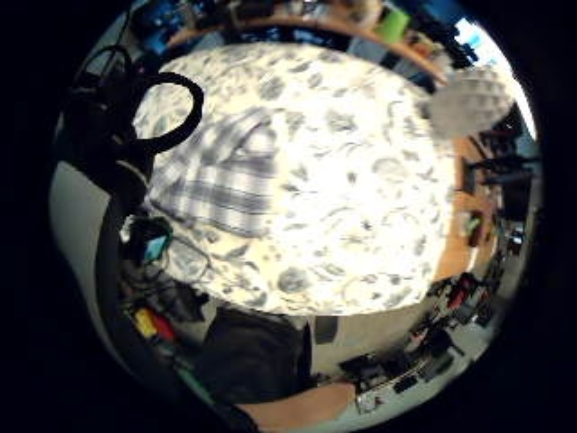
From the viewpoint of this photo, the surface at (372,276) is 29 centimetres away.
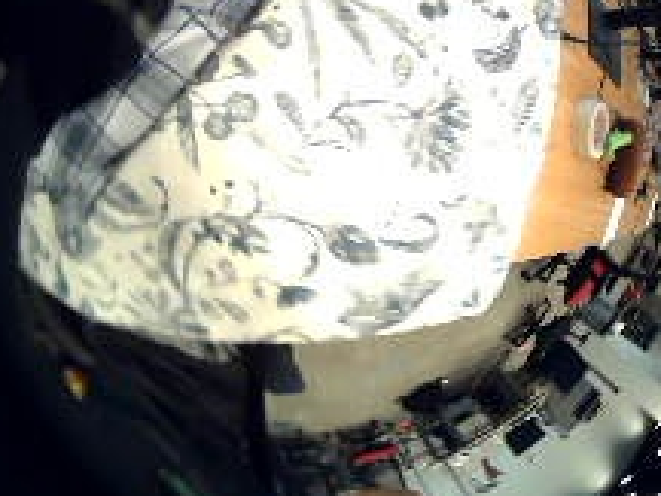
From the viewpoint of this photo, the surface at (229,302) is 22 centimetres away.
